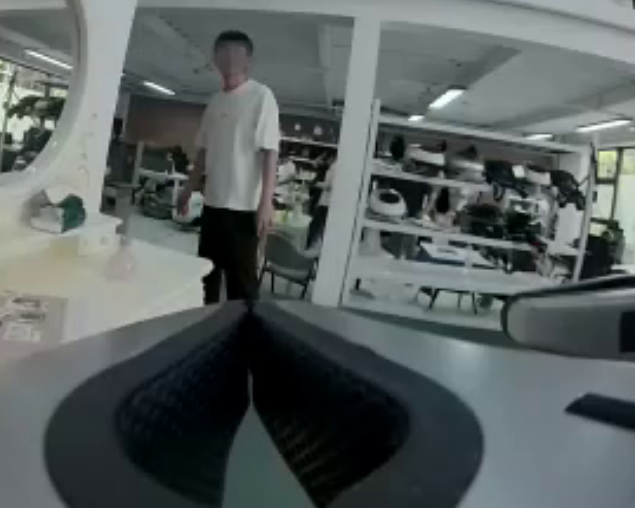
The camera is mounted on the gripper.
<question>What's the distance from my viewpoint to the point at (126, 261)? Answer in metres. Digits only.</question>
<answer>0.82</answer>
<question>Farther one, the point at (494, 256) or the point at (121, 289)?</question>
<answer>point at (494, 256)</answer>
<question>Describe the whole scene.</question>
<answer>A person in a white T-shirt stands beyond a pale tabletop, with the dark gripper filling the foreground. To the right, white shelves hold various pieces of equipment, and a chair stands behind the person. Part of a round mirror is at the upper left, and long ceiling lights hang over the room.</answer>
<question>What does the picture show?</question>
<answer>A gripper's view of a person in a white T-shirt and dark bottoms standing in a large indoor workspace with shelves of equipment.</answer>
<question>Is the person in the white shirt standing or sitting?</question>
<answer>Standing</answer>
